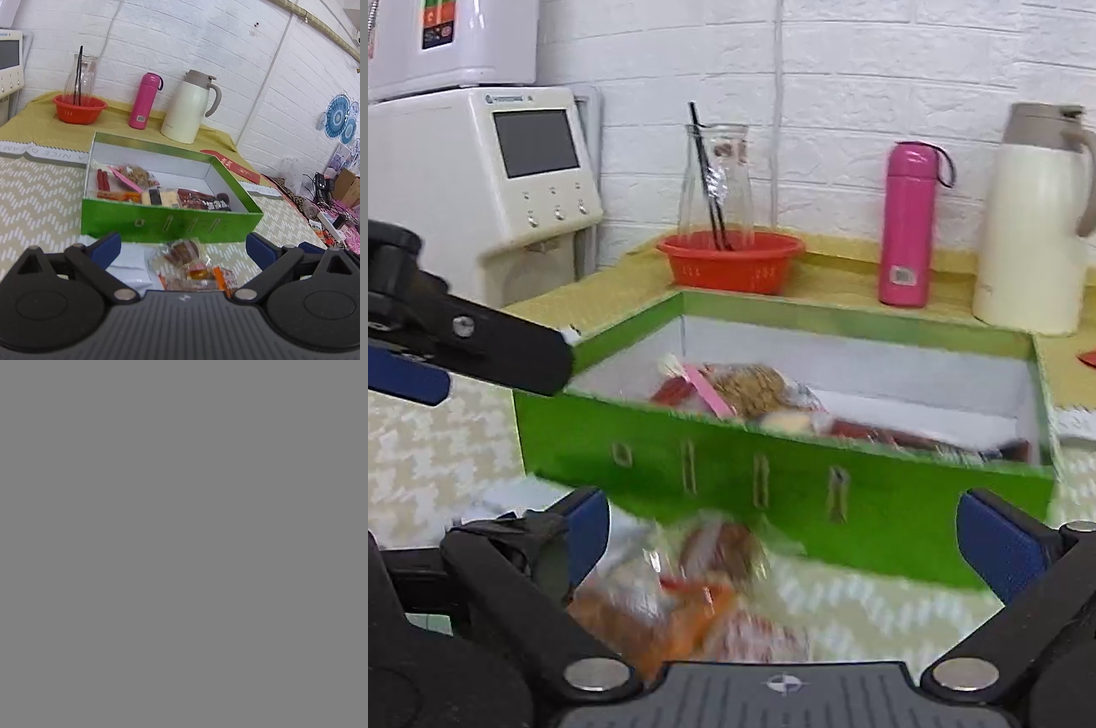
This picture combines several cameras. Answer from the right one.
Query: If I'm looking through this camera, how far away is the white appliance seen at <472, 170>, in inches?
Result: 29.2 in
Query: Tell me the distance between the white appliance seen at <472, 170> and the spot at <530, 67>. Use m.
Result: 0.205 m
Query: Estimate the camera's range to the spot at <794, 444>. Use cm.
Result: 26.6 cm
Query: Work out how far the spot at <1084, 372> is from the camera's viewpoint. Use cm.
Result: 52.2 cm
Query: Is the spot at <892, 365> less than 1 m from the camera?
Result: yes
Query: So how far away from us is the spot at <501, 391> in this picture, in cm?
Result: 47.5 cm
